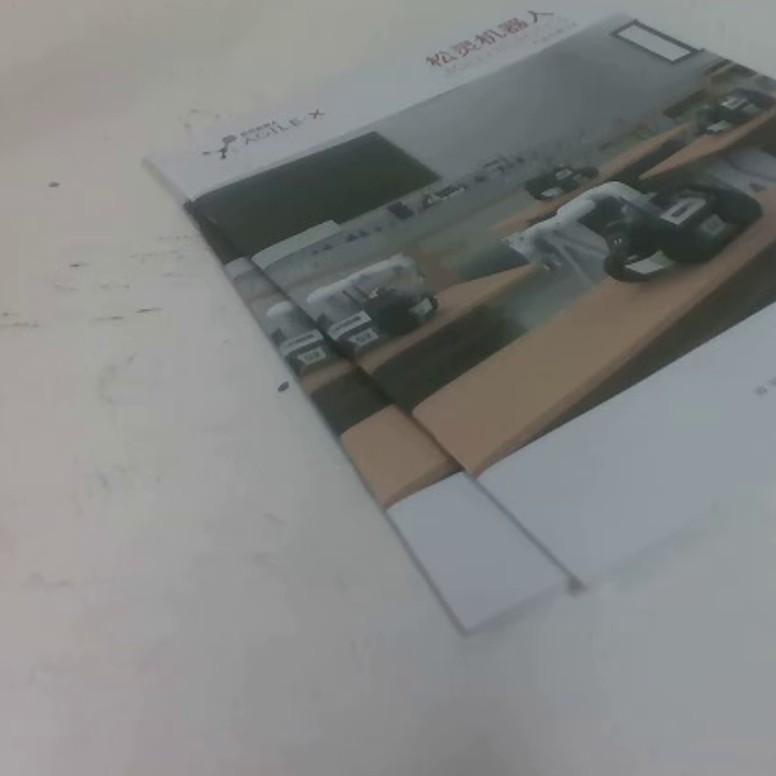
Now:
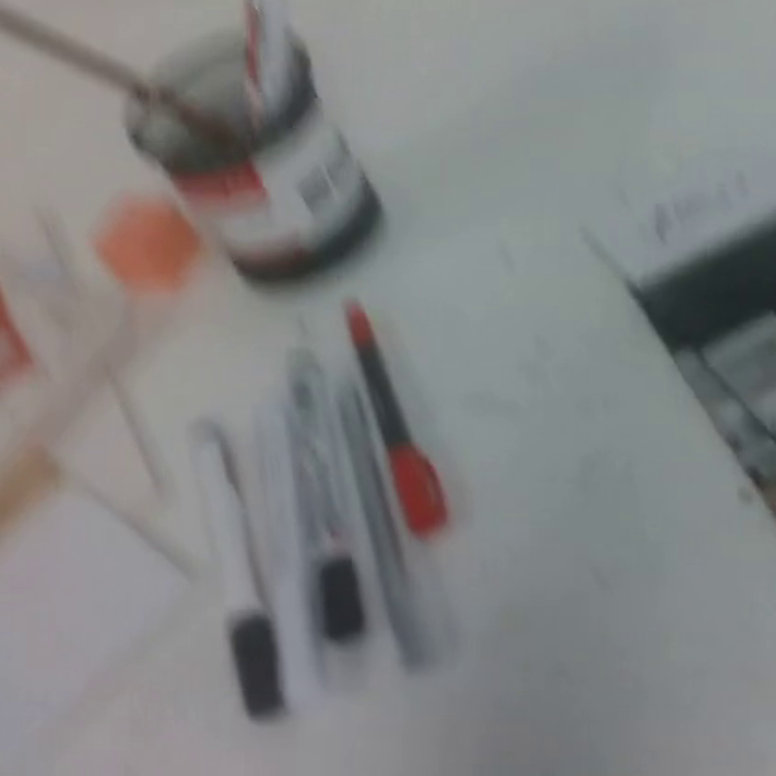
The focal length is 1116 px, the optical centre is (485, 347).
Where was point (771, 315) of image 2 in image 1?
[329, 223]
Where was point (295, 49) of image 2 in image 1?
out of view
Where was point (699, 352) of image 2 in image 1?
[251, 259]
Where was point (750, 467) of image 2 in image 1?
[290, 356]
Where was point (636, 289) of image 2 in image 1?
[192, 207]
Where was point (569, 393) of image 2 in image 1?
[99, 302]
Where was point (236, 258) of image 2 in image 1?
out of view
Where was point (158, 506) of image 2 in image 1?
out of view
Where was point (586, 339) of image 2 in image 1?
[127, 253]
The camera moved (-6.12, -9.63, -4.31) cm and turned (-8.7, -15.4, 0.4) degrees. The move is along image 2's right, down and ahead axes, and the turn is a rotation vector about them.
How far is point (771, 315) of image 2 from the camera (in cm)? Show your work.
Match in image 1: (329, 223)
Lens distortion: small
Corrected for the turn = (329, 223) rotated by (8.7, 15.4, -0.4) degrees = (630, 46)
Disparity in y = 46 - 315 = -269 px
Pixels from centre = 46 - 347 = -301 px
Depth = (focal length * move down - pixels from centre * move ahead) / disparity = (1116 * (-9.63) - (-301) * (-4.31)) / (-269) = (-10747.08 - 1297.31) / (-269) = -12044.39 / (-269) = 44.8 cm
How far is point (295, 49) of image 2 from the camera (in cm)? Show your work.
Match in image 1: out of view, so can't triangulate
Depth by eye: about 48.4 cm
